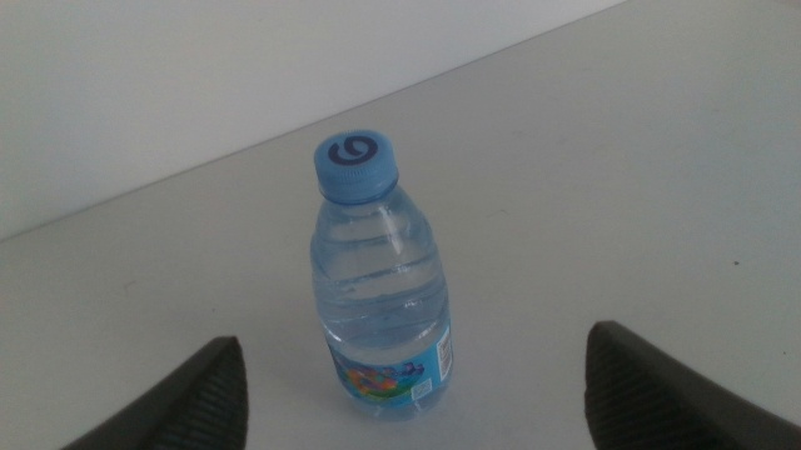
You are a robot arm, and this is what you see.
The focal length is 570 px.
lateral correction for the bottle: 1.2 cm left
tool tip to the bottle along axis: 12.6 cm
